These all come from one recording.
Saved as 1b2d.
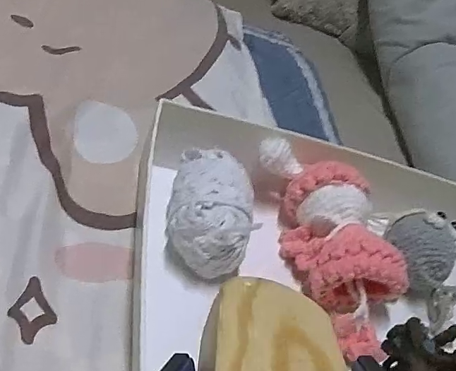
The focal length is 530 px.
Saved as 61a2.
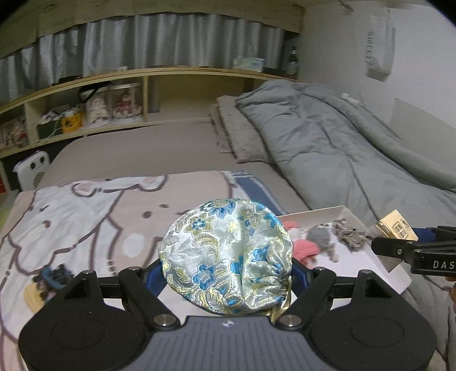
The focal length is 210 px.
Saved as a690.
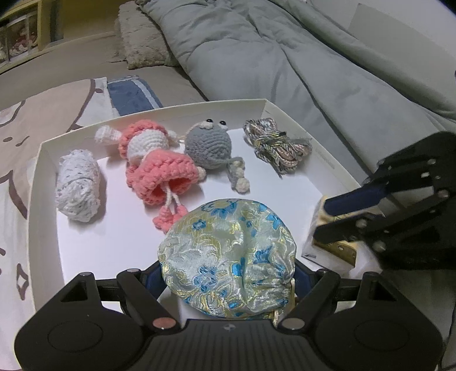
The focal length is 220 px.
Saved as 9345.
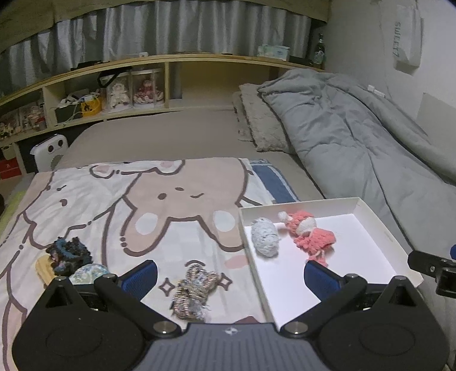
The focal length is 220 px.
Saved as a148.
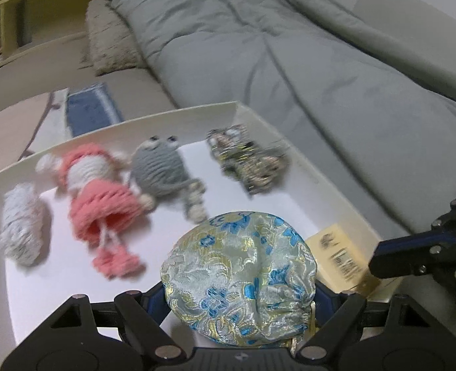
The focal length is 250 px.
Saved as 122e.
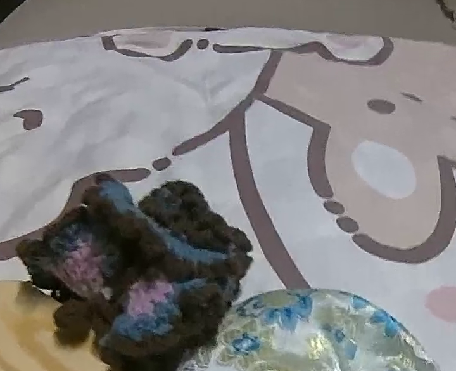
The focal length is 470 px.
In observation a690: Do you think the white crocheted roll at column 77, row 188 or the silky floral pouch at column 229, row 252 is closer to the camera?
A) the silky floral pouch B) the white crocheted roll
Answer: A)
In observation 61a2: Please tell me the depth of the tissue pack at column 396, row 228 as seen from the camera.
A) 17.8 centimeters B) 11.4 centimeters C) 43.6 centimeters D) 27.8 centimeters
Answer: A)
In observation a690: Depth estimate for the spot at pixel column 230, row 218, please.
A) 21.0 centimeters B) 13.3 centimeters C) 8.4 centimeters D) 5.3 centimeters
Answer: B)
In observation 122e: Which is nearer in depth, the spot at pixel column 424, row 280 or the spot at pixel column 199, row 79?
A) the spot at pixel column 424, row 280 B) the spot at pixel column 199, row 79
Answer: A)
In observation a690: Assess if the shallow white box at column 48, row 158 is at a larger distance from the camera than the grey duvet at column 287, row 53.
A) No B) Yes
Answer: A)
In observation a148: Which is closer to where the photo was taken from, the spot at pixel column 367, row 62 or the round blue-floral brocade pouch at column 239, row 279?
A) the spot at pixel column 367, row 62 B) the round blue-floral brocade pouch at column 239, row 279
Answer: B)
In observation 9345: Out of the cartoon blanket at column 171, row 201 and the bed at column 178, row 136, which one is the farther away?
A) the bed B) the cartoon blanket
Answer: A)
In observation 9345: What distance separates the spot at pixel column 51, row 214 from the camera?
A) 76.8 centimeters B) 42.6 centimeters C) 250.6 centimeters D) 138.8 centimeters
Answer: B)
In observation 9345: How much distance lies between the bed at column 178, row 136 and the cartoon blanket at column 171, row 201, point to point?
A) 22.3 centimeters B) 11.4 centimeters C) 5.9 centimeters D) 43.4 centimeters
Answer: D)
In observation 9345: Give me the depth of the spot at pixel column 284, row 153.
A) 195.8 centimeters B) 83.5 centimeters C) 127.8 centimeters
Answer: B)
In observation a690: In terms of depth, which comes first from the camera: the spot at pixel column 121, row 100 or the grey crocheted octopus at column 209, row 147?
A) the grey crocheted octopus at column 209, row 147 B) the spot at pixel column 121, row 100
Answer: A)
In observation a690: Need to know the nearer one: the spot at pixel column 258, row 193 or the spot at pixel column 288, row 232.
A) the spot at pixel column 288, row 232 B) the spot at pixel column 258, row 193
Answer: A)
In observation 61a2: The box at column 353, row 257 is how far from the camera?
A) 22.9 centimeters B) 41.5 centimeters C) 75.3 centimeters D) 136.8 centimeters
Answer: B)
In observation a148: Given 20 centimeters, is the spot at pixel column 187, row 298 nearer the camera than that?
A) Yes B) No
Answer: A)
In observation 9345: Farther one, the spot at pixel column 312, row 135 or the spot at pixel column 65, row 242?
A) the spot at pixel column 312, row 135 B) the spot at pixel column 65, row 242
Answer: A)
